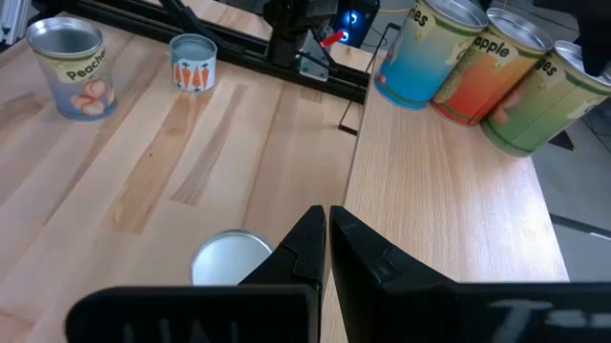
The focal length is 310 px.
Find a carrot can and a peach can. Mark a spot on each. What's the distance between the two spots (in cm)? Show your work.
Carrot can: at (194, 62), depth ≈ 43.1 cm
Peach can: at (73, 66), depth ≈ 32.7 cm
Difference in the image plane ≈ 10.2 cm
Depth difference = 43.1 - 32.7 = 10.4 cm
Total distance = sqrt(difference in the image plane^2 + depth difference^2) = sqrt(10.2^2 + 10.4^2) = 14.6 cm
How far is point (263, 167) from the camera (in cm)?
41.9
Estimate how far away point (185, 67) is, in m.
0.435
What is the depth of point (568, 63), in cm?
26.8
